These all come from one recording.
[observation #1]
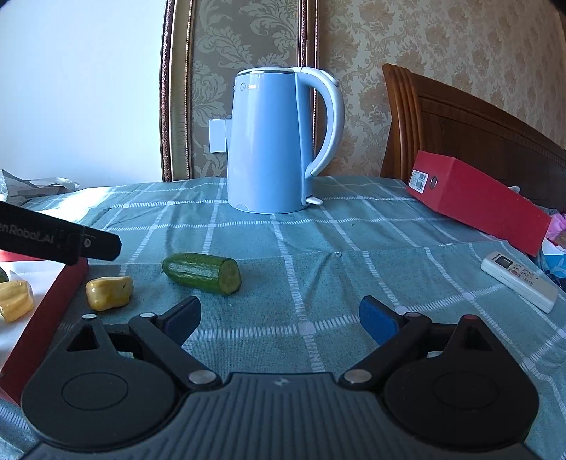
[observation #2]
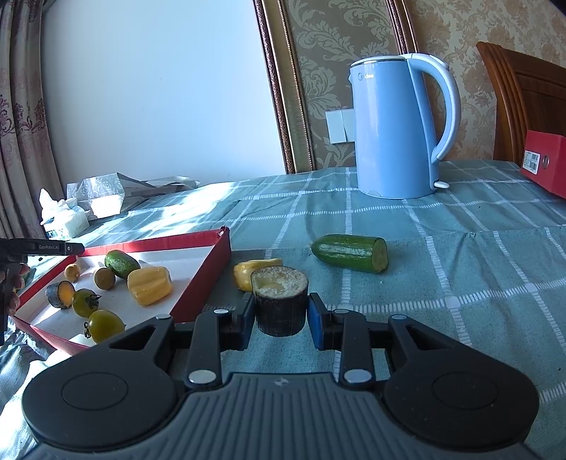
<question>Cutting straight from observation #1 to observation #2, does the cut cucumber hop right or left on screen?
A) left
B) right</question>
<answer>B</answer>
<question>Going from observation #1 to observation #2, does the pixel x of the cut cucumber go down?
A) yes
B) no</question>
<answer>B</answer>
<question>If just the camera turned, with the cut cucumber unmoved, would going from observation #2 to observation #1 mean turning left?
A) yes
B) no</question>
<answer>B</answer>
